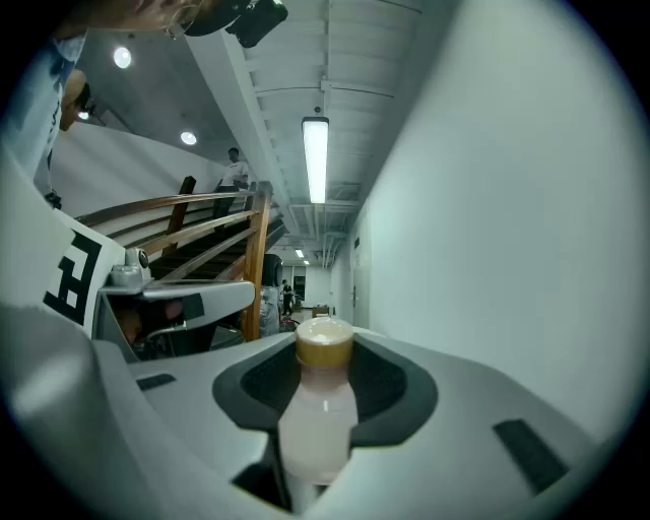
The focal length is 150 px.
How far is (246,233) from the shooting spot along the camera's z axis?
1.070 m

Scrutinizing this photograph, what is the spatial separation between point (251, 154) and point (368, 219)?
3.860 ft

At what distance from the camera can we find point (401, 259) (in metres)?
0.788

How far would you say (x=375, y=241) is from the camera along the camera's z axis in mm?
1206

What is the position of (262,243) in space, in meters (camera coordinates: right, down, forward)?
(-0.565, -0.121, 1.283)

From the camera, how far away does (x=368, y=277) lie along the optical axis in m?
1.369

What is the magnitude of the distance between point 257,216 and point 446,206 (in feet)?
4.378

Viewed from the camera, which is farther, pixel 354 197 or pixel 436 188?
pixel 354 197

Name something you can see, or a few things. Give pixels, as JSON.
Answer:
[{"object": "small pale bottle", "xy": [318, 417]}, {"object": "tan cap", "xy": [325, 343]}]

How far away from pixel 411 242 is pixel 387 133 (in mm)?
817

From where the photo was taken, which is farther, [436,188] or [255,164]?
[255,164]

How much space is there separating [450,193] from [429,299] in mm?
407

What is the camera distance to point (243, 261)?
117.0cm

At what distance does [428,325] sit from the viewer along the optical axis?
522 mm

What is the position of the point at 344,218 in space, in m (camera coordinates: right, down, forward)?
(0.278, -0.595, 2.333)

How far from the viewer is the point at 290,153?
48.94 inches

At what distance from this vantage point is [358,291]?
1722mm

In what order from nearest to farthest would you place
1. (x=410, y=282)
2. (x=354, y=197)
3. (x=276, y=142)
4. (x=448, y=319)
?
(x=448, y=319)
(x=410, y=282)
(x=276, y=142)
(x=354, y=197)
